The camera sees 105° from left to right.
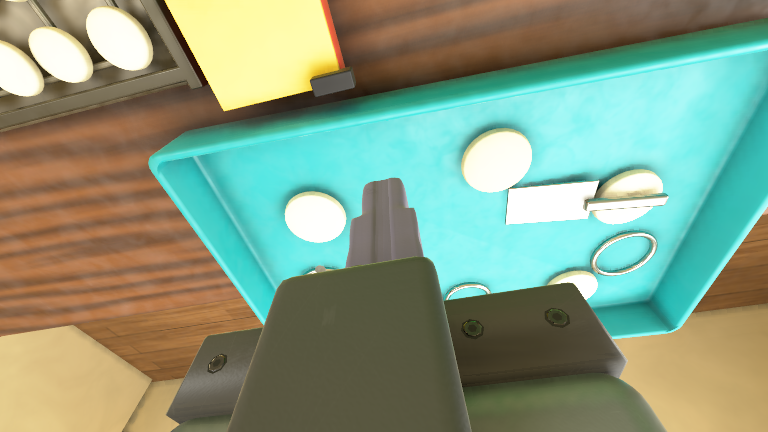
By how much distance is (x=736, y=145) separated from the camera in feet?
1.513

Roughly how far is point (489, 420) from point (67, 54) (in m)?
0.545

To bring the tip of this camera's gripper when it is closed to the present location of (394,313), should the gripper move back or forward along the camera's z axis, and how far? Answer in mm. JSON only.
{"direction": "back", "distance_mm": 111}

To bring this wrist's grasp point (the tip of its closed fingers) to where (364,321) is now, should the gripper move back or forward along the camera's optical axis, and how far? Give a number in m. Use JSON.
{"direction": "back", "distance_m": 0.111}

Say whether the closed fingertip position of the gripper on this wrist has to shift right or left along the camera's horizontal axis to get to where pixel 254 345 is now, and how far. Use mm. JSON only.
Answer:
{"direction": "left", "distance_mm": 34}

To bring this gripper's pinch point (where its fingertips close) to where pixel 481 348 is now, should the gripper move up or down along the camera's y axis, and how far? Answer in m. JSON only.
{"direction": "down", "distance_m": 0.035}

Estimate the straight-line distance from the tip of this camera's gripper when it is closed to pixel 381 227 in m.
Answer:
0.042

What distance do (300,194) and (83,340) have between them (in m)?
2.702

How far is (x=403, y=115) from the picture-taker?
1.164 ft

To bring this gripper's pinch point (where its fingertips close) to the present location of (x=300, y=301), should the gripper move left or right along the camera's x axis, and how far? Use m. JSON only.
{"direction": "left", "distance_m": 0.017}

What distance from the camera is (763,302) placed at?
6.553 ft

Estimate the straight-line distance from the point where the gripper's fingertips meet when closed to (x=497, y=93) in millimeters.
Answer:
260

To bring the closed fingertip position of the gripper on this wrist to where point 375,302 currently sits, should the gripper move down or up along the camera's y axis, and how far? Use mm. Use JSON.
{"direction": "down", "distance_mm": 22}

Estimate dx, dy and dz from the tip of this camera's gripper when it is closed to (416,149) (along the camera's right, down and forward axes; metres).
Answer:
(0.049, -0.096, 0.305)

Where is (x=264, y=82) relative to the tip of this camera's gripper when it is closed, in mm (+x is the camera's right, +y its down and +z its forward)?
(-147, -155, 204)

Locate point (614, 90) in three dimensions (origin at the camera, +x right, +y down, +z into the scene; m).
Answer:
(0.321, -0.175, 0.414)

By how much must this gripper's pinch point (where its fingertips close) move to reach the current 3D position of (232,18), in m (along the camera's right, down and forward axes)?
(-0.166, -0.207, 0.165)

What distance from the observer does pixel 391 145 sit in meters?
0.459

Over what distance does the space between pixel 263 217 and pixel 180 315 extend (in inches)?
77.99

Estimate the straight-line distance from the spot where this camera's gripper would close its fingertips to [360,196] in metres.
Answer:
0.359
